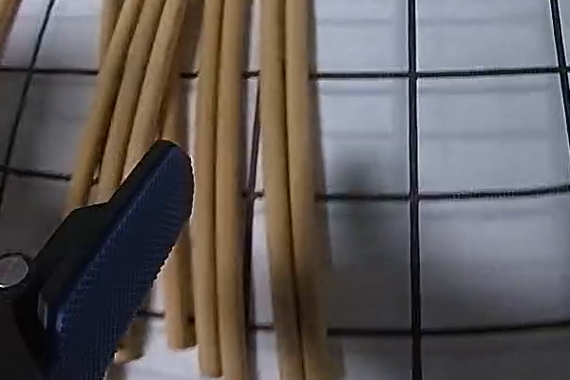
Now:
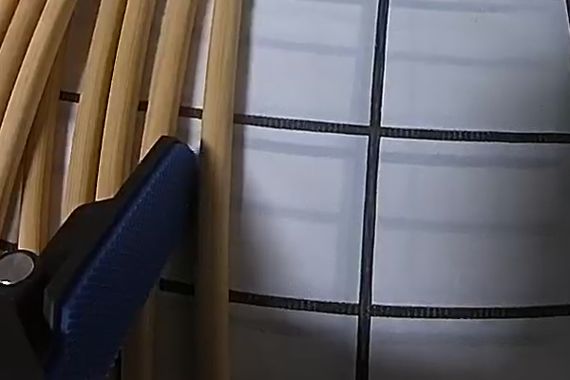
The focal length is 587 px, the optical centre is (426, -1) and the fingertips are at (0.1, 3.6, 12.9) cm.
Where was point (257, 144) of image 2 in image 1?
[328, 91]
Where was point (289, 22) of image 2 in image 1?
[343, 7]
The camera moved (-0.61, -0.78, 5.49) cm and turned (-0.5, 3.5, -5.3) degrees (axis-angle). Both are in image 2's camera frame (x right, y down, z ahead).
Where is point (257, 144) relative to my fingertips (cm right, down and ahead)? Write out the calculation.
In image 1: (328, 91)
Lens distortion: too large to triangulate
Depth ≈ 12.0 cm
Right of the camera ≈ -3.7 cm
Down from the camera ≈ 3.1 cm
From the fingertips = (right, down, depth) − fingertips = (-3.7, 3.1, 12.0) − (0.1, 3.6, 12.9) = (-3.8, -0.5, -0.9) cm
Between the fingers? maybe
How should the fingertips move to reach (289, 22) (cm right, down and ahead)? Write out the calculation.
In image 1: (343, 7)
Lens distortion: small
Without the rotation = (343, 7) rotated by (0.5, -3.5, 5.3) degrees = (306, -8)
Parallax in y = -8 − 22 = -30 px
Pixels from centre = -8 − (-1) = -7 px
Depth = (focal length × move down − pixels from centre × move ahead) ÷ parallax = (587 × (-0.78) − (-7) × 5.49) ÷ (-30) = (-457.86 − (-38.43)) ÷ (-30) = -419.43 ÷ (-30) = 14.0 cm
Right of the camera = (x − centre x) × depth ÷ focal length = (289 − 426) × 14.0 ÷ 587 = -3.3 cm
Down from the camera = (y − centre y) × depth ÷ focal length = (22 − (-1)) × 14.0 ÷ 587 = 0.5 cm
From the fingertips = (right, down, depth) − fingertips = (-3.3, 0.5, 14.0) − (0.1, 3.6, 12.9) = (-3.4, -3.1, 1.1) cm
Between the fingers? no
